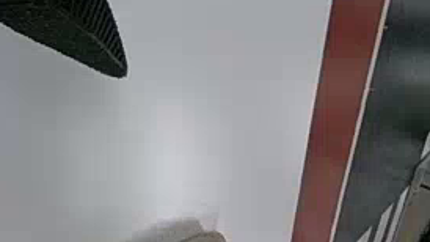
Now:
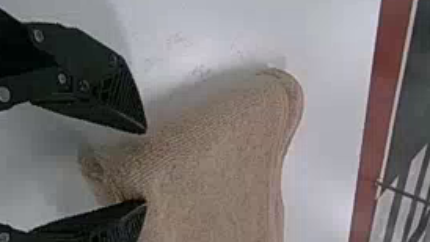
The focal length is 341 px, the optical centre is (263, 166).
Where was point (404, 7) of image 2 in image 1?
[351, 113]
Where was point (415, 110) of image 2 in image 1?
[360, 197]
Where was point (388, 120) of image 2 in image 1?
[335, 206]
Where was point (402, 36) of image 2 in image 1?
[349, 137]
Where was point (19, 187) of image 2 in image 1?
out of view
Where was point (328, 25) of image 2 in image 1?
out of view
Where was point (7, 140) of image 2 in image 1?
out of view
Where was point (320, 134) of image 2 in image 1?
out of view
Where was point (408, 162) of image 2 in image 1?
out of view
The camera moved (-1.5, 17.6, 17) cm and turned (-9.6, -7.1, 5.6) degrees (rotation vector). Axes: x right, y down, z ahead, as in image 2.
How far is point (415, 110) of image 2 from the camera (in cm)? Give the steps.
Same point in image 1: (360, 197)
Lens distortion: small
With the camera's turn undone = (360, 197) rotated by (9.6, 7.1, -5.6) degrees = (408, 128)
Parallax in y = 128 - 110 = 18 px
Pixels from centre = 128 - 166 = -38 px
Depth = (focal length × move down - pixels from centre × move ahead) / parallax = (341 × 17.6 - (-38) × 17) / 18 = (6001.6 - (-646)) / 18 = 6647.6 / 18 = 369.3 cm
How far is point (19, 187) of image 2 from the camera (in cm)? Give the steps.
Same point in image 1: out of view, so can't triangulate
Depth ≈ 19.7 cm
